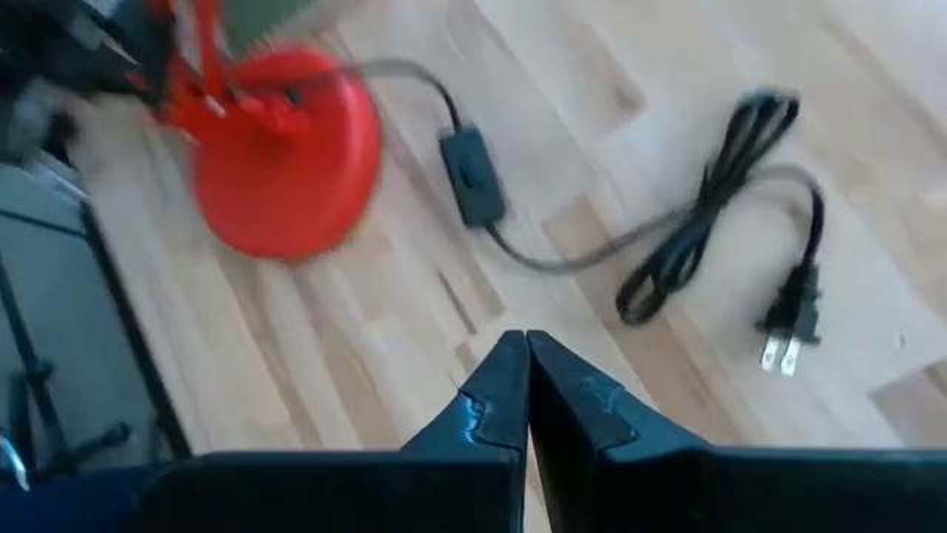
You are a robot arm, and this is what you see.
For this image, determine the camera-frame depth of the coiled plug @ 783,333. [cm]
Estimated at 23.4 cm.
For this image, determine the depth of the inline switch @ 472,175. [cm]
Estimated at 28.1 cm.
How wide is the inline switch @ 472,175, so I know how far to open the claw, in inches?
1.0 in
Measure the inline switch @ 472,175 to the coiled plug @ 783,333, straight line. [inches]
They're about 7.2 in apart.
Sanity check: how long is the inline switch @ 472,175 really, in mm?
About 70 mm.
